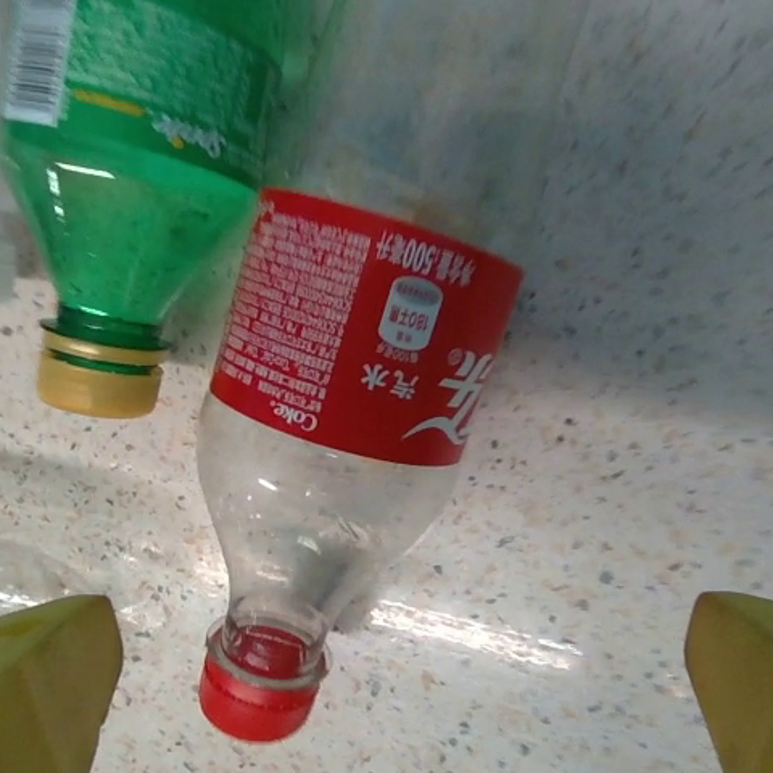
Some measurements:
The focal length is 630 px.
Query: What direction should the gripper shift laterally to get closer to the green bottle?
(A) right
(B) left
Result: B
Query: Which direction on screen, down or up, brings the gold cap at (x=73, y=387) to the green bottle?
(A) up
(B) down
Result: A
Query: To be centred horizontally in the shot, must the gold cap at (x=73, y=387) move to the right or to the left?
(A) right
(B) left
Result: A
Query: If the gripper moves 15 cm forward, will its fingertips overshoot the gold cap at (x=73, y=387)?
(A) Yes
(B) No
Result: A
